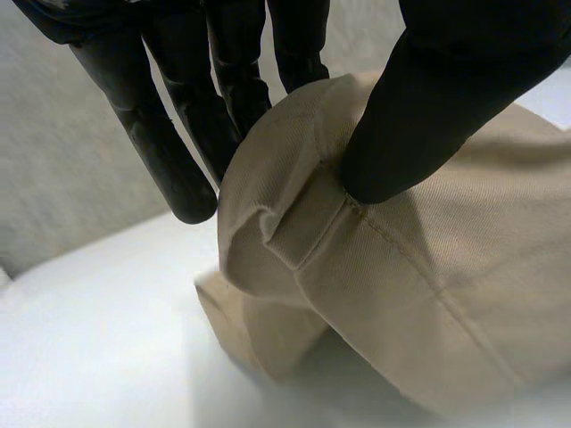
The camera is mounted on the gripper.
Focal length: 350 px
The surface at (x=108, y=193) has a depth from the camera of 25.9 inches.
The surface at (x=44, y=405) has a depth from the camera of 11.8 inches.
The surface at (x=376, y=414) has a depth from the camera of 8.2 inches.
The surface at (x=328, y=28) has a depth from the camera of 27.1 inches.
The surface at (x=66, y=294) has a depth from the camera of 19.4 inches.
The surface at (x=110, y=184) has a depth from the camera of 25.8 inches.
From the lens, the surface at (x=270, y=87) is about 27.2 inches away.
